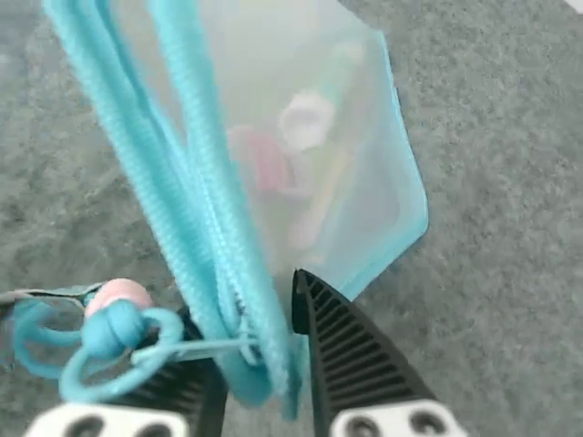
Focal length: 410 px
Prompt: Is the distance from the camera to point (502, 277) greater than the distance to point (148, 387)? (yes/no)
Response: Yes.

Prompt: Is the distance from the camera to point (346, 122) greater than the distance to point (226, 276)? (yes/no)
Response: Yes.

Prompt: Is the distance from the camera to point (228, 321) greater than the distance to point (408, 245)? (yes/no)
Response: No.

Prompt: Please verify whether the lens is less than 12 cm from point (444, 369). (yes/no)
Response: No.

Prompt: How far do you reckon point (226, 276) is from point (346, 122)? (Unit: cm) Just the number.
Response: 17.5

